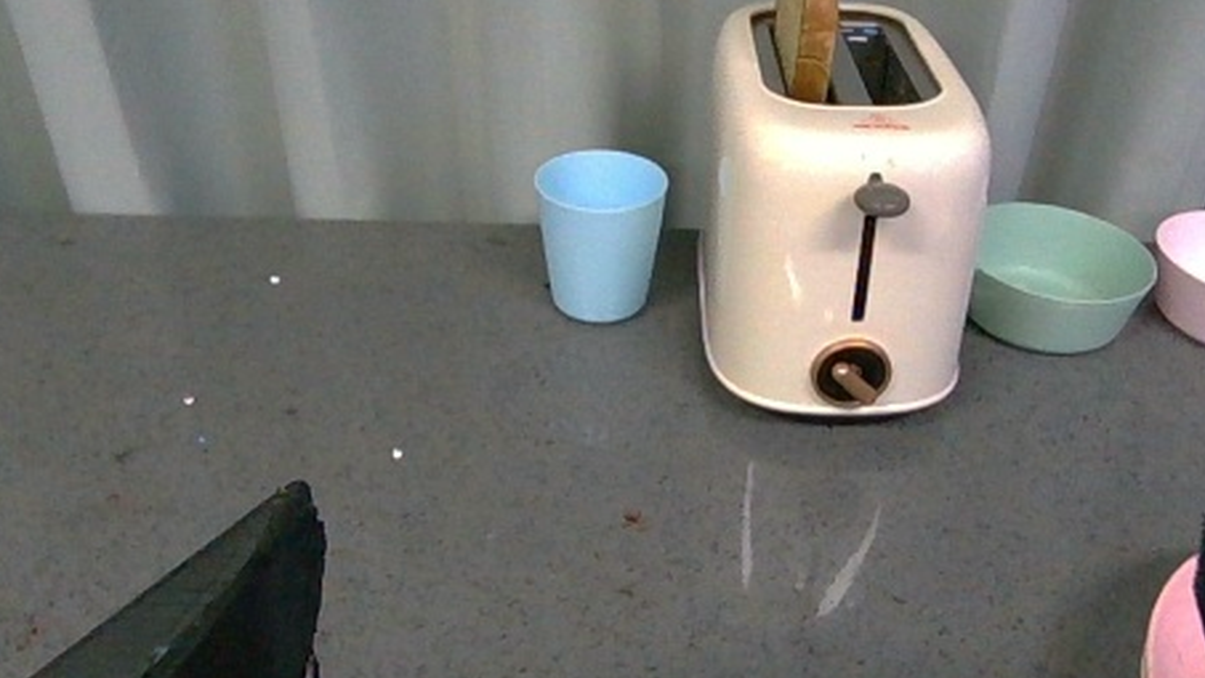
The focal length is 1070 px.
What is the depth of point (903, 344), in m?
0.530
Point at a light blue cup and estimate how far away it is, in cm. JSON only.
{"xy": [599, 237], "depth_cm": 60.7}
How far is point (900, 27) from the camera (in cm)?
64.5
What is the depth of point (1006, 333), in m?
0.637
